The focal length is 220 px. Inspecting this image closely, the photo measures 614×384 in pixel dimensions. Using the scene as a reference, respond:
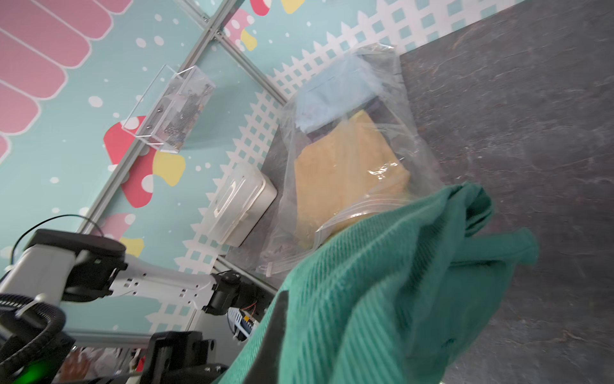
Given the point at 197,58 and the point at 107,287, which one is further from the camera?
the point at 197,58

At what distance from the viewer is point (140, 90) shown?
69.4cm

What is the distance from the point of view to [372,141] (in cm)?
50.4

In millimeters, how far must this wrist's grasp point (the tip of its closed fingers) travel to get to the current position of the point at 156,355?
155

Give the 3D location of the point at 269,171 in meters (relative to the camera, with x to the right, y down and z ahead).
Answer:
(-0.138, -0.057, 0.893)

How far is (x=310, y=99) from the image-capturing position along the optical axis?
2.289 ft

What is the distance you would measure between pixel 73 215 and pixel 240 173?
454 mm

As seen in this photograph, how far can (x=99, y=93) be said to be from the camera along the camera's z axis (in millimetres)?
628

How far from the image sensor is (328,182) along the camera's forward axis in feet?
1.792

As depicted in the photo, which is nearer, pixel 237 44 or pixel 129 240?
pixel 129 240

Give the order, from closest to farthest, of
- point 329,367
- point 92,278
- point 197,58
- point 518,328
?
point 329,367, point 518,328, point 92,278, point 197,58

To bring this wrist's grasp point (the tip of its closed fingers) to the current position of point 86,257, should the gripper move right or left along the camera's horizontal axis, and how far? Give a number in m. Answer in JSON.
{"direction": "left", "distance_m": 0.359}

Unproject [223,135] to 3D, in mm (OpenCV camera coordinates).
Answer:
(-326, -194, 883)

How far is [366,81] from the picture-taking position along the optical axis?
59.1 cm

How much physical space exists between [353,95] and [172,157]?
636 mm

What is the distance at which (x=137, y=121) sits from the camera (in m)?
0.685

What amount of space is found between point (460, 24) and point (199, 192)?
0.945 meters

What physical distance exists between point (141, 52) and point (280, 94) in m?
0.548

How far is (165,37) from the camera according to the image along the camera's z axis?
741 mm

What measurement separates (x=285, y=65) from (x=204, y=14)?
0.338m

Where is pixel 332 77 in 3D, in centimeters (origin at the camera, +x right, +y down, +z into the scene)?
(9.4, -31.7, 67.3)

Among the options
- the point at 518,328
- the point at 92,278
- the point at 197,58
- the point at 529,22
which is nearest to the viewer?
the point at 518,328

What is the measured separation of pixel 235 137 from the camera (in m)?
0.919

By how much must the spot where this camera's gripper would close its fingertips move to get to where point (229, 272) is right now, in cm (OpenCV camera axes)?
(-19.6, 16.6, 48.3)

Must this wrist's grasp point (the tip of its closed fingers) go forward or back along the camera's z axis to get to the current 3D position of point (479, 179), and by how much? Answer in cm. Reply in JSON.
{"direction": "forward", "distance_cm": 28.2}

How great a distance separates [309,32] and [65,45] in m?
0.700
